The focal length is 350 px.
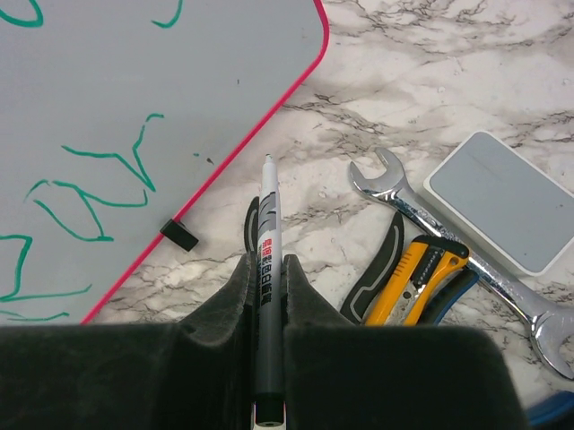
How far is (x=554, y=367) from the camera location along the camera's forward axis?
240 millimetres

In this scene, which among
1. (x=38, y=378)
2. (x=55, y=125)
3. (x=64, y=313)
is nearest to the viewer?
(x=38, y=378)

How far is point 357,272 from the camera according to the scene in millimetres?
275

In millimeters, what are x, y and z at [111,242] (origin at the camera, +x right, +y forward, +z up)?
(-124, 243, -17)

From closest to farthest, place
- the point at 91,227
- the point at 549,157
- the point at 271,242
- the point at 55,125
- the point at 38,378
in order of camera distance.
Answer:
the point at 38,378 < the point at 271,242 < the point at 55,125 < the point at 91,227 < the point at 549,157

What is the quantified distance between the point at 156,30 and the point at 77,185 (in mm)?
102

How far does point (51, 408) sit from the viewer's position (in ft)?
0.098

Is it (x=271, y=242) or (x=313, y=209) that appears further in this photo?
(x=313, y=209)

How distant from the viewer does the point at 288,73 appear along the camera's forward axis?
0.244m

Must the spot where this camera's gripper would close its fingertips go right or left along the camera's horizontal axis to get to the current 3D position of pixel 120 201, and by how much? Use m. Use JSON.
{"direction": "left", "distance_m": 0.106}

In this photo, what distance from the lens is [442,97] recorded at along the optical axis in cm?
30.5

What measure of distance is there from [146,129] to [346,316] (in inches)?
7.35

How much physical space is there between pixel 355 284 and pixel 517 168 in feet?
0.488

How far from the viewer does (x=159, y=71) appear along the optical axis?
7.90 inches

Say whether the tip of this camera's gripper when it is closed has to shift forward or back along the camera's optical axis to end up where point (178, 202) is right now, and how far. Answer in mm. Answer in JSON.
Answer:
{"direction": "forward", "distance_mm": 106}

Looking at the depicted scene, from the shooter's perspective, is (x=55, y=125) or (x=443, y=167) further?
(x=443, y=167)

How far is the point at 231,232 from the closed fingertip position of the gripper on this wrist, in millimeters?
152

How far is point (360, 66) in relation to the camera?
1.056 ft

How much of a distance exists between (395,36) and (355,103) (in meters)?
0.080

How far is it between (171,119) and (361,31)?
0.215 m

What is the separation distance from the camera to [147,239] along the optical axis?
0.846ft

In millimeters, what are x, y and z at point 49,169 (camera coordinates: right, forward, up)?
(-137, 198, 27)

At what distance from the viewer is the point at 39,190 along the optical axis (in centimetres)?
20.1

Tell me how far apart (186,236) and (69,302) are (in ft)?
0.312

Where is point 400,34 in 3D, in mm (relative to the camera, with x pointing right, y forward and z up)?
(104, 326, 172)

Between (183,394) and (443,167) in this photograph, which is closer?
(183,394)

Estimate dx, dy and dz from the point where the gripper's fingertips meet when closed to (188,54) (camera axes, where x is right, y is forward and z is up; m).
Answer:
(-0.053, 0.055, 0.115)
